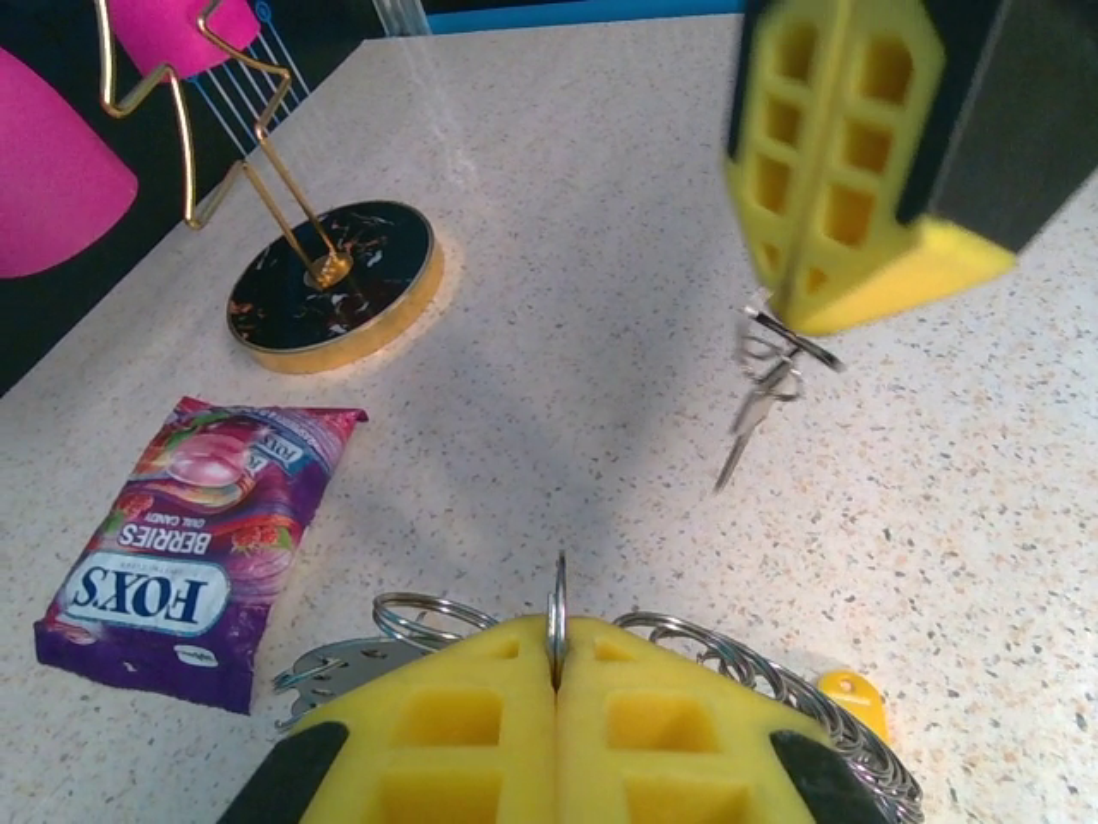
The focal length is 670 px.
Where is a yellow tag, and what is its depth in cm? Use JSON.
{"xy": [844, 685], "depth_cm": 24.3}
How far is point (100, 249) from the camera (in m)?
0.550
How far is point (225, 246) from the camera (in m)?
0.558
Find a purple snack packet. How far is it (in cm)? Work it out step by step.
Location: (162, 605)
Opposite edges: (133, 688), (245, 407)
Span in pixels = √((245 − 133)² + (688 − 407)²) = 302 px
True span ≈ 15.1 cm
Depth = focal length × true span / span in pixels = 670 × 15.1 / 302 = 33.5 cm
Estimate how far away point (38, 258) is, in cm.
30.7
